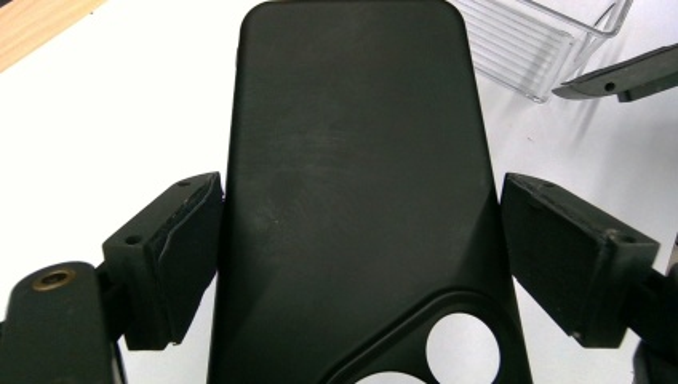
the depth at the case near (352, 160)?
(A) 9.0 cm
(B) 17.9 cm
(A) 9.0 cm
What is the distance between the camera and the surface at (266, 124)?
(A) 9.4 cm
(B) 5.1 cm
(C) 17.4 cm
(D) 32.1 cm
(A) 9.4 cm
What's the camera depth reading for the surface at (406, 266)?
(A) 25.3 cm
(B) 4.7 cm
(C) 14.5 cm
(D) 8.3 cm
(D) 8.3 cm
From where the camera stands, is the surface at (26, 303) or the surface at (319, 194) closer?
(A) the surface at (319, 194)
(B) the surface at (26, 303)
(B) the surface at (26, 303)
